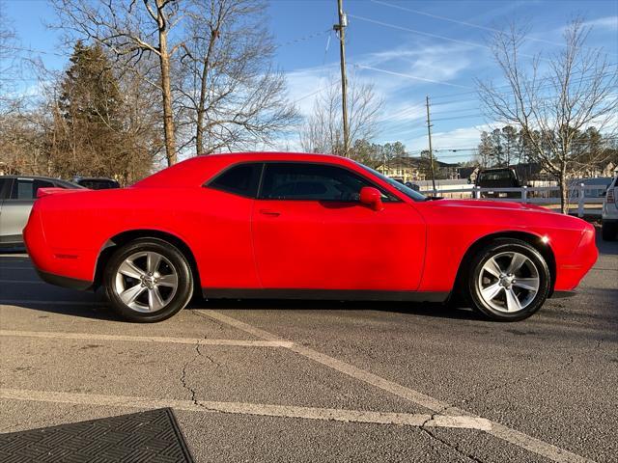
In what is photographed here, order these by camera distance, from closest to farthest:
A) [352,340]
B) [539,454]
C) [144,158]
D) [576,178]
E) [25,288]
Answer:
[539,454] → [352,340] → [25,288] → [576,178] → [144,158]

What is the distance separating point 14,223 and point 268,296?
693 centimetres

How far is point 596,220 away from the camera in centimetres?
1435

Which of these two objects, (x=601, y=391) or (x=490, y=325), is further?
(x=490, y=325)

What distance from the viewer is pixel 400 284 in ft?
14.1

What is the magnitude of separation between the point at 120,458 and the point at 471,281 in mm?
3230

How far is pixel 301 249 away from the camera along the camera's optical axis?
428 centimetres

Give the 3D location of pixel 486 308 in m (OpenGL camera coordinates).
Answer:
(1.65, -0.72, -4.33)

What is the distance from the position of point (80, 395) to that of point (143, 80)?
1860 centimetres

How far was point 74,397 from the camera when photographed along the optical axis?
2.96 metres

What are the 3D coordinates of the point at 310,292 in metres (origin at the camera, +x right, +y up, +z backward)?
(0.01, -0.58, -4.41)

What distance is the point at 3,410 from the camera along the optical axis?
9.14 ft

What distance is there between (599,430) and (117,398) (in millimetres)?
2802

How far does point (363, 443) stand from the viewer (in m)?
2.40

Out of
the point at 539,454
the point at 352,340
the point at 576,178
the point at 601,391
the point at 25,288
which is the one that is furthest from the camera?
the point at 576,178

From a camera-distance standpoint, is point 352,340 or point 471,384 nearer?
point 471,384

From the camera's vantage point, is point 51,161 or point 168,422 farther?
point 51,161

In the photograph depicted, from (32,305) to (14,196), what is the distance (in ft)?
16.2

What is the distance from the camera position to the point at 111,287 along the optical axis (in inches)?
175

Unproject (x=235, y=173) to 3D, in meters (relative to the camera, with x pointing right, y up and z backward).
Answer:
(-0.72, 0.57, -4.53)

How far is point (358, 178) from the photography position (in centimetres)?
442

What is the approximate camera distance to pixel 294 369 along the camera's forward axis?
3340 millimetres

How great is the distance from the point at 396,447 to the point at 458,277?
2341 mm
